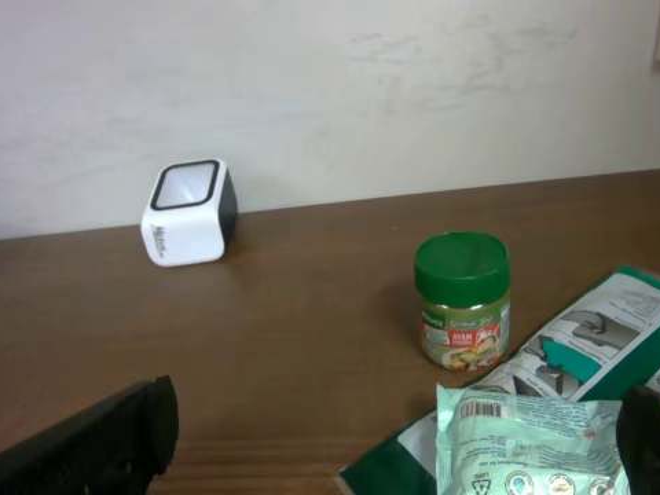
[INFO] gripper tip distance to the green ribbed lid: 21.2 cm
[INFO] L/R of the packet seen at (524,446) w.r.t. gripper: right
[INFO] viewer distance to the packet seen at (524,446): 22.3 cm
